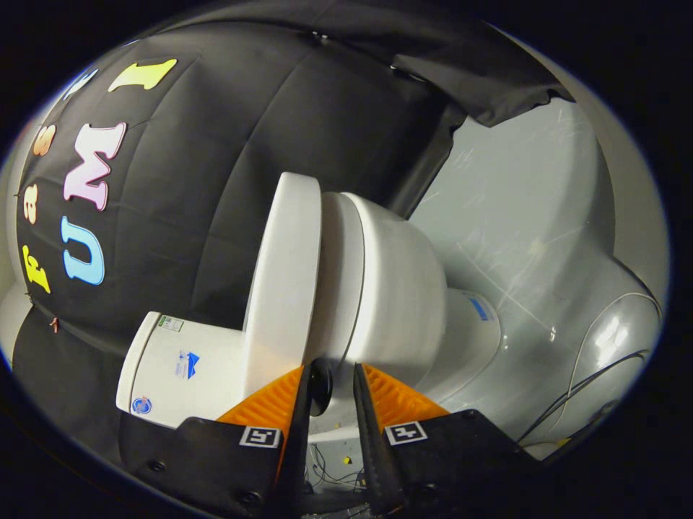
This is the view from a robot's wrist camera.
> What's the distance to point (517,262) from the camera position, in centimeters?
38.4 centimetres
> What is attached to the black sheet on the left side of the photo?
Colourful cut-out letters are attached to the black sheet.
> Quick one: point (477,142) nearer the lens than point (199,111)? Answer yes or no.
No
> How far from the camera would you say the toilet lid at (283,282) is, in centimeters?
13.4 centimetres
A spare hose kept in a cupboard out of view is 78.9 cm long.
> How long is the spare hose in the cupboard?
The spare hose is 78.9 cm long.
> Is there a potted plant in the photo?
No, there is no potted plant in view.
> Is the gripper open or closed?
The gripper is open, with a gap between its two fingers.
